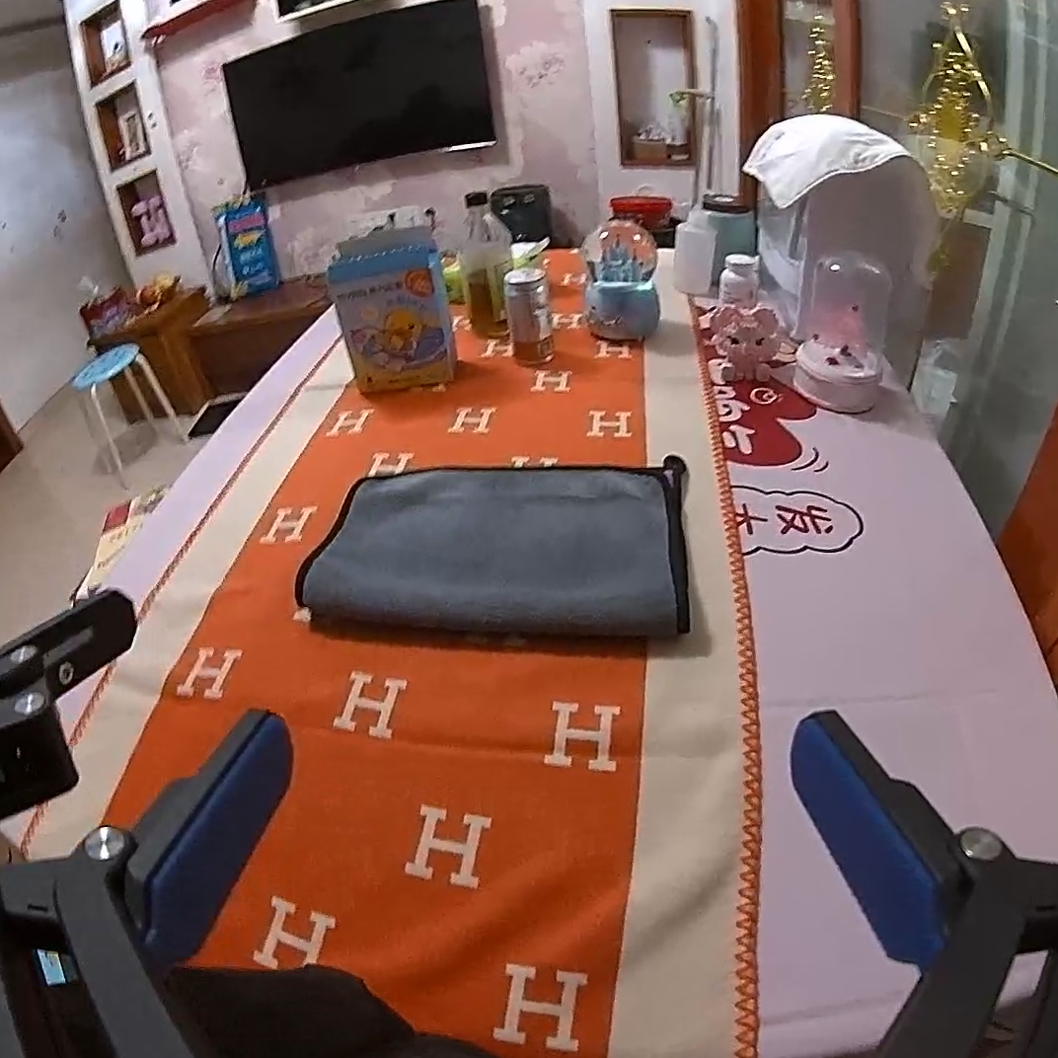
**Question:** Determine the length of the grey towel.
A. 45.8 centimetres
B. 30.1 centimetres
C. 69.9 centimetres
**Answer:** B

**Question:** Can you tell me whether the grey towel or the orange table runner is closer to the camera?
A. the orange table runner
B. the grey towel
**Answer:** A

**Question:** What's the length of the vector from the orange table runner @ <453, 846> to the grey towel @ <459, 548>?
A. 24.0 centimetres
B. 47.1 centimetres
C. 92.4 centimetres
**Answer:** A

